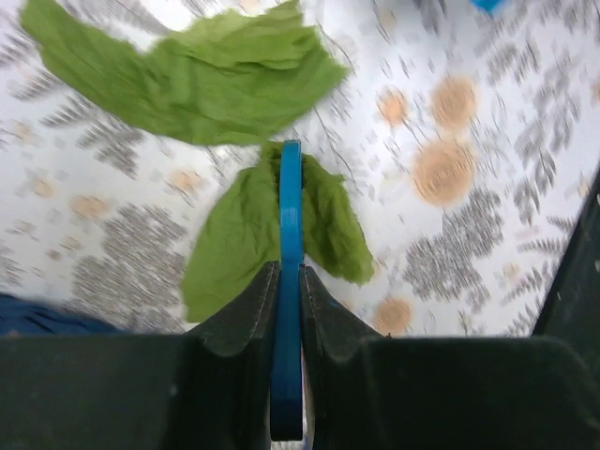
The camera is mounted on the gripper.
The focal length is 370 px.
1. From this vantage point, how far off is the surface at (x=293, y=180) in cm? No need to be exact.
It's 14 cm away.
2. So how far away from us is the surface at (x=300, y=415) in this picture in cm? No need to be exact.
10 cm.
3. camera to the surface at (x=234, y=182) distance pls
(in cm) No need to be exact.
The depth is 22 cm.
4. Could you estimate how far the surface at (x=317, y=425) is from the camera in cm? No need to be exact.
I'd estimate 7 cm.
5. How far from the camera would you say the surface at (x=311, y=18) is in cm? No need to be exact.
Estimated at 20 cm.
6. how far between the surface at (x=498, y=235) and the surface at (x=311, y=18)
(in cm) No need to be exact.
Looks like 19 cm.
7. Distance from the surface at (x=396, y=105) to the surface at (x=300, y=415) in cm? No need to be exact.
Roughly 18 cm.
